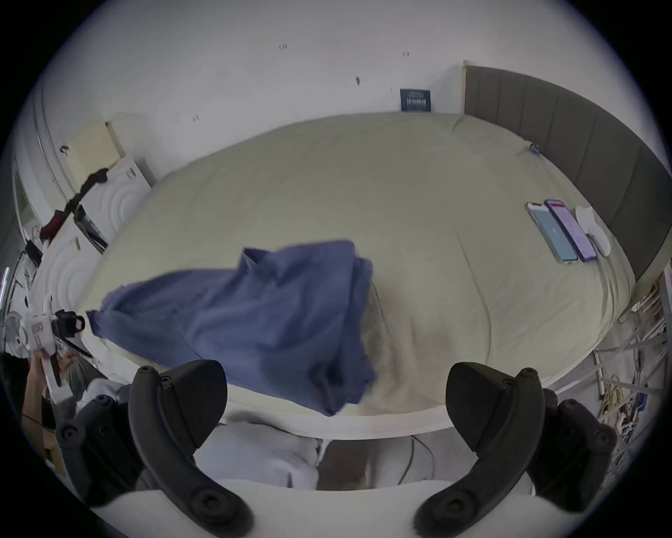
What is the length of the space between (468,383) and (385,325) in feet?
0.429

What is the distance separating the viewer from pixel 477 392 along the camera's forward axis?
0.061 metres

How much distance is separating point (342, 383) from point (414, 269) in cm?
15.3

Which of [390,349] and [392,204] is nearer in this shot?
[390,349]

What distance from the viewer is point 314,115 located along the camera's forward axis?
88.5 centimetres

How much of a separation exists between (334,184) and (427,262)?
23.9cm

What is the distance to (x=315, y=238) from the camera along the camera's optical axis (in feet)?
0.954

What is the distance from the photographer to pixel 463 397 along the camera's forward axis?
0.230ft

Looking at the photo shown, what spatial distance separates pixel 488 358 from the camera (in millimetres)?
154

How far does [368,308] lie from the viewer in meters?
0.216

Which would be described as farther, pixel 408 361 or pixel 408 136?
pixel 408 136

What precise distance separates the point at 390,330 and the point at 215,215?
1.435ft

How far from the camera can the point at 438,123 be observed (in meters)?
0.515

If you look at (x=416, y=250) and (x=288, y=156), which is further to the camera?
(x=288, y=156)

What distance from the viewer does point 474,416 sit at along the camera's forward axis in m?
0.057

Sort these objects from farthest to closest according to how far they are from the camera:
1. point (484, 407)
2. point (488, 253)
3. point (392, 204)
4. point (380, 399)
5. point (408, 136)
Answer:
point (408, 136), point (392, 204), point (488, 253), point (380, 399), point (484, 407)

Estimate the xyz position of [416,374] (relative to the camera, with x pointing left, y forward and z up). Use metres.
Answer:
(-0.078, 0.166, -0.102)

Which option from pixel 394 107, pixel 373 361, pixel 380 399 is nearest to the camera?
pixel 380 399

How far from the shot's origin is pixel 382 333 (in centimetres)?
19.6

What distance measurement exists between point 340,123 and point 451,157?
0.506 m

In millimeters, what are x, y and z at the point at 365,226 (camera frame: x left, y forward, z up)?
(-44, 287, 64)

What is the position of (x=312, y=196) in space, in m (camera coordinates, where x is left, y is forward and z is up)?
(0.045, 0.356, 0.137)

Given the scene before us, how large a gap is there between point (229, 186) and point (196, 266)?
11.48 inches
